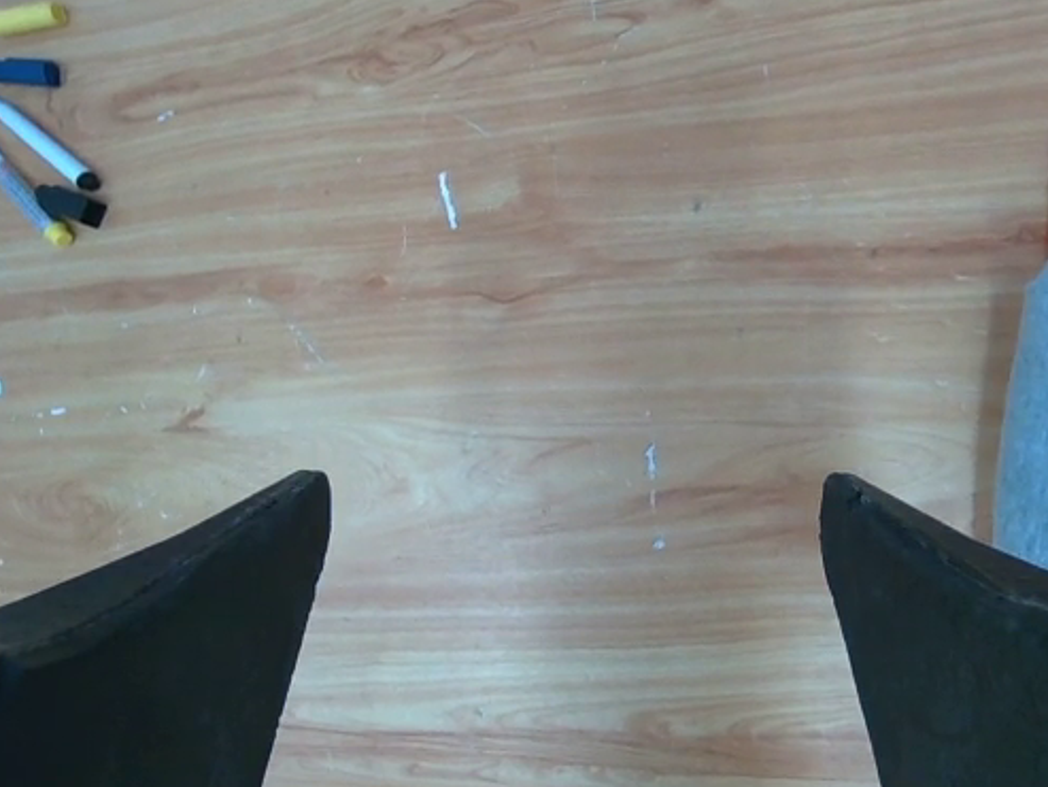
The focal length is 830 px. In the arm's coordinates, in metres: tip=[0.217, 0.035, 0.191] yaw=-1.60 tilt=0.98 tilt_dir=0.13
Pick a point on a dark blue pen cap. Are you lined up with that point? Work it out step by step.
Dark blue pen cap: at (5, 71)
Going straight down, the gripper lands at: (663, 476)
Gap right in the picture ≈ -0.328 m
Gap up in the picture ≈ 0.198 m
Picture right, in the arm's axes = (cos(yaw), sin(yaw)) = (cos(-1.60), sin(-1.60)) = (-0.029, -1.000)
Picture up, in the arm's axes = (-sin(yaw), cos(yaw)) = (1.000, -0.029)
Move = gap right · picture right + gap up · picture up = -0.328 · (-0.029, -1.000) + 0.198 · (1.000, -0.029) = (0.208, 0.322) m
New position = tip + move = (0.217, 0.035) + (0.208, 0.322) = (0.425, 0.357) m
Length of the move = √(0.208² + 0.322²) = 0.383 m
Lined up (within 0.02 m)? 0.383 ≥ 0.02, so no
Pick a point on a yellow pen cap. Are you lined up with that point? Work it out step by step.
Yellow pen cap: at (24, 18)
Going straight down, the gripper lands at: (663, 476)
Gap right in the picture ≈ -0.319 m
Gap up in the picture ≈ 0.224 m
Picture right, in the arm's axes = (cos(yaw), sin(yaw)) = (cos(-1.60), sin(-1.60)) = (-0.029, -1.000)
Picture up, in the arm's axes = (-sin(yaw), cos(yaw)) = (1.000, -0.029)
Move = gap right · picture right + gap up · picture up = -0.319 · (-0.029, -1.000) + 0.224 · (1.000, -0.029) = (0.233, 0.313) m
New position = tip + move = (0.217, 0.035) + (0.233, 0.313) = (0.450, 0.348) m
Length of the move = √(0.233² + 0.313²) = 0.390 m
Lined up (within 0.02 m)? 0.390 ≥ 0.02, so no
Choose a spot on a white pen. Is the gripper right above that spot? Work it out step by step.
White pen: at (11, 181)
Going straight down, the gripper lands at: (663, 476)
Gap right in the picture ≈ -0.323 m
Gap up in the picture ≈ 0.142 m
Picture right, in the arm's axes = (cos(yaw), sin(yaw)) = (cos(-1.60), sin(-1.60)) = (-0.029, -1.000)
Picture up, in the arm's axes = (-sin(yaw), cos(yaw)) = (1.000, -0.029)
Move = gap right · picture right + gap up · picture up = -0.323 · (-0.029, -1.000) + 0.142 · (1.000, -0.029) = (0.151, 0.319) m
New position = tip + move = (0.217, 0.035) + (0.151, 0.319) = (0.368, 0.354) m
Length of the move = √(0.151² + 0.319²) = 0.353 m
Lined up (within 0.02 m)? 0.353 ≥ 0.02, so no
